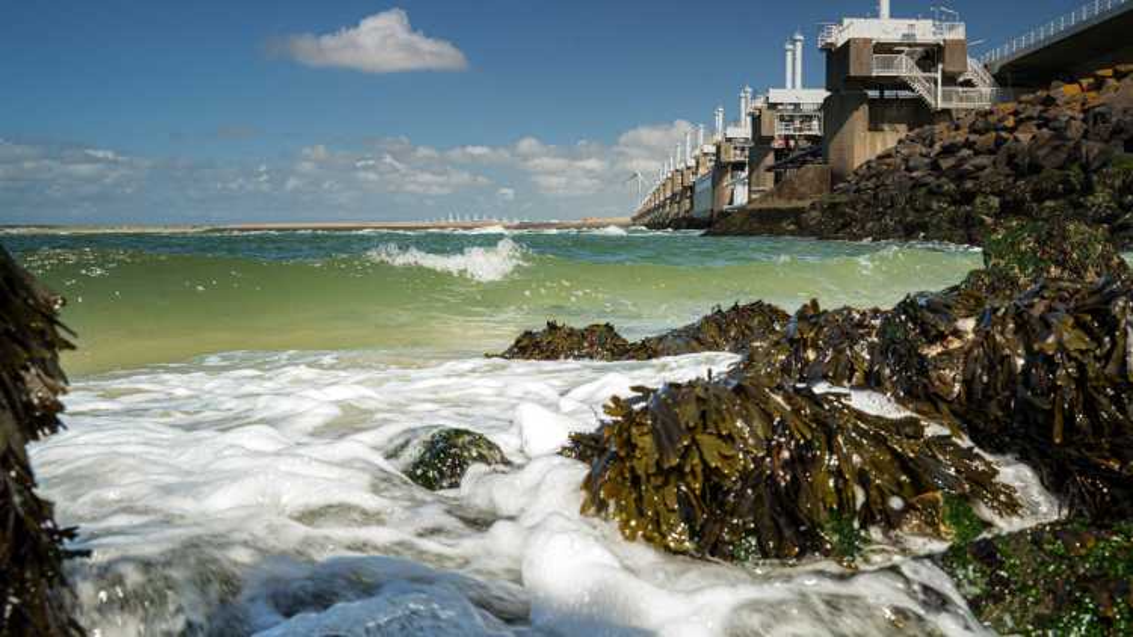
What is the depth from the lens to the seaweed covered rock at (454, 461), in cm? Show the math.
Edges: (406, 476), (492, 441)
True size across the line of sight ~ 35.1 cm
Apparent size = sqrt((492 - 406)**2 + (476 - 441)**2) = 93 px
Focal length ~ 790 px
Depth = focal length * true size / apparent size = 790 * 35.1 / 93 = 298.2 cm
